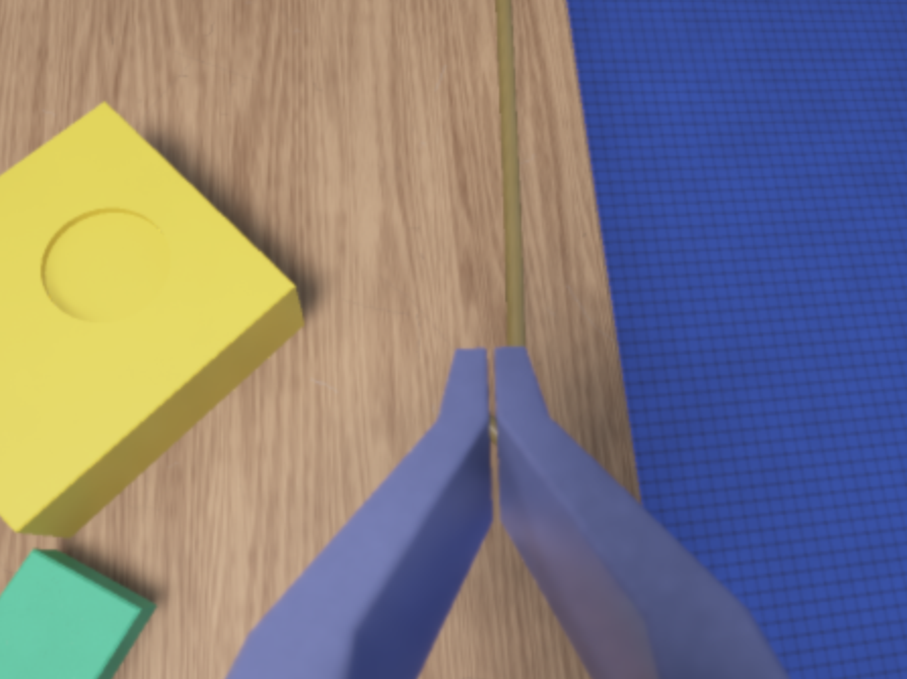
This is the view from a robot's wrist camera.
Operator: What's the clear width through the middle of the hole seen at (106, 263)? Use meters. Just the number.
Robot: 0.036
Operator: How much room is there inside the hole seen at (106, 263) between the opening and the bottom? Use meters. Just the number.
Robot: 0.004
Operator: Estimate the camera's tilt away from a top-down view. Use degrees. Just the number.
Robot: 15
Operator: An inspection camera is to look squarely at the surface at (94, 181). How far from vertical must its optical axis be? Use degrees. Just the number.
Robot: 0
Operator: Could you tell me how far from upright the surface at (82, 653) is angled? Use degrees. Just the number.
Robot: 90
